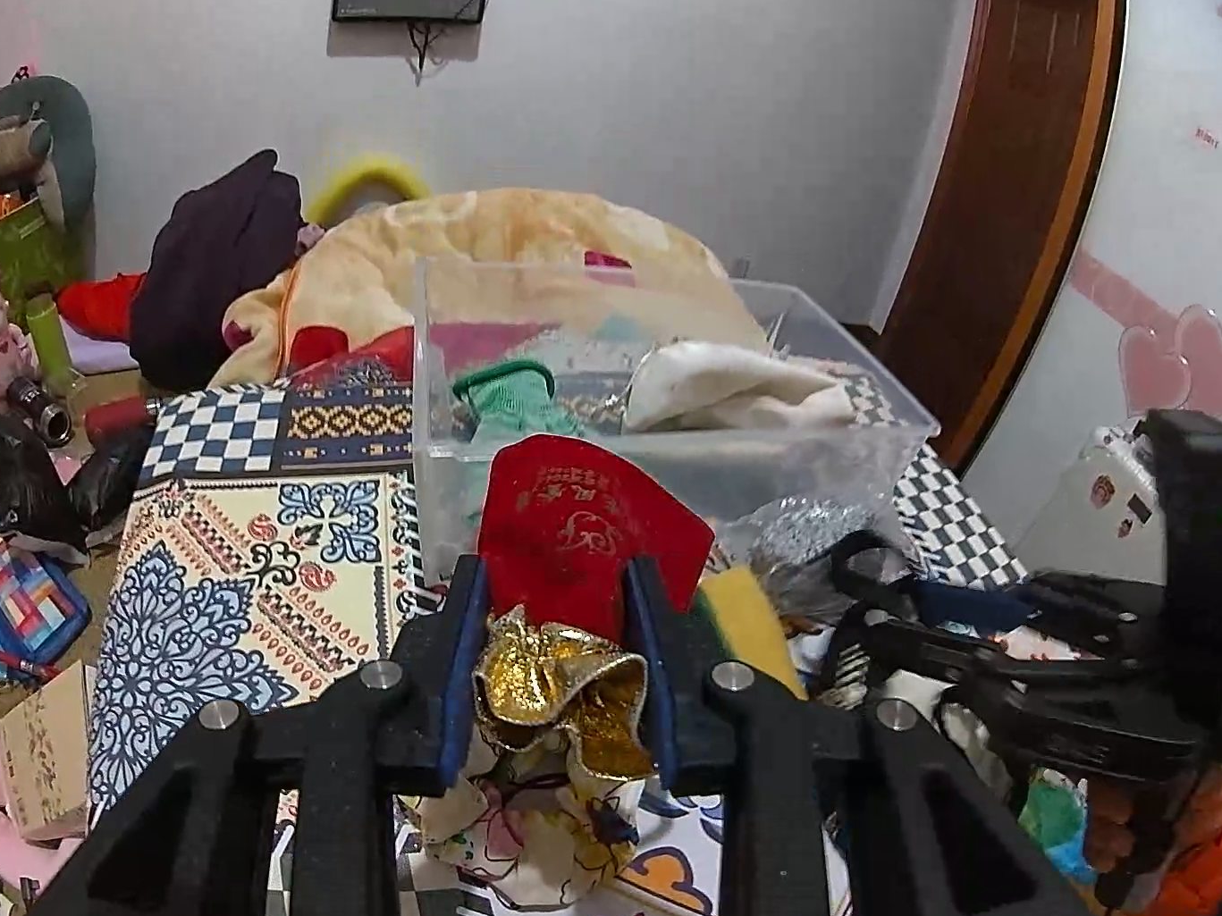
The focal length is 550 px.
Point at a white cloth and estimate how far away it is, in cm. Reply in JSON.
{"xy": [690, 382], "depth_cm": 26.9}
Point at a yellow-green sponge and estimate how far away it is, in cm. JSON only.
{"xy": [735, 604], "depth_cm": 18.8}
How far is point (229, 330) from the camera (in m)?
0.605
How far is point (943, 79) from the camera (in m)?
1.516
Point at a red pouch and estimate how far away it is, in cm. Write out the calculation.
Pixel: (570, 511)
Opposite edges: (482, 515), (704, 564)
Size in pixels = √((704 - 482)² + (564 - 515)²) = 227 px
Real size ≈ 6.2 cm
Depth = focal length × real size / size in pixels = 550 × 6.2 / 227 = 15.0 cm
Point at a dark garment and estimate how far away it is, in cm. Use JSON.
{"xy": [228, 237], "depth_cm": 68.1}
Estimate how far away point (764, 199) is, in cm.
173.5
